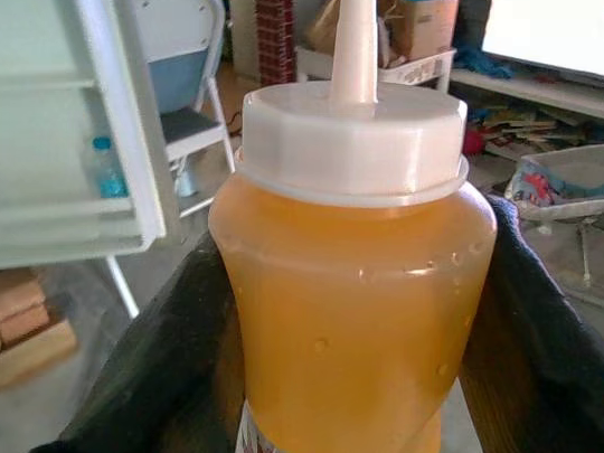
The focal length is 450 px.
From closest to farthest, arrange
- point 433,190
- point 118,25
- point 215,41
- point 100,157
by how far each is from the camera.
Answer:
point 433,190 < point 118,25 < point 100,157 < point 215,41

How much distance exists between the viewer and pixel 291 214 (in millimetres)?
66

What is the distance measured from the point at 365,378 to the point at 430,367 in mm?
11

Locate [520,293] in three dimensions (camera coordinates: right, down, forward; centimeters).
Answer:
(3.1, 1.0, 6.4)

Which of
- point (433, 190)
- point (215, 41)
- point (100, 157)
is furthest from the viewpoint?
point (215, 41)

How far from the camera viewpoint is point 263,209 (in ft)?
0.22

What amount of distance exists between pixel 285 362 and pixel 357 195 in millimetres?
30

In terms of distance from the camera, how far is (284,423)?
82 millimetres

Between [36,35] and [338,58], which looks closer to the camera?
[338,58]

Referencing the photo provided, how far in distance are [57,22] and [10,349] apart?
2.162 feet

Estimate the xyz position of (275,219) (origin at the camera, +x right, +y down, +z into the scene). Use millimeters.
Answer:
(-4, -1, 66)

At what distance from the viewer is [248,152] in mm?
68

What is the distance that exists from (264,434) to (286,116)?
61 mm

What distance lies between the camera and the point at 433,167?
62 mm

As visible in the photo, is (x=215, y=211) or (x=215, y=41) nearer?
(x=215, y=211)

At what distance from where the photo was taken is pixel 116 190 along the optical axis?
2.742ft

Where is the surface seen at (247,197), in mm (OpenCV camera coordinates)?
(-8, -5, 71)

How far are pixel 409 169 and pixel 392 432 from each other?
0.05 metres

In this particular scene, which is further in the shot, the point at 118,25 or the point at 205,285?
the point at 118,25

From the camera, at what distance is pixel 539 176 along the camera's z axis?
4.216 feet

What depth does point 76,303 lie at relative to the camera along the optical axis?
1.16 m

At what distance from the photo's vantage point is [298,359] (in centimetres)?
7.1

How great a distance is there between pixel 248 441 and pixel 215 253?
1.70 inches
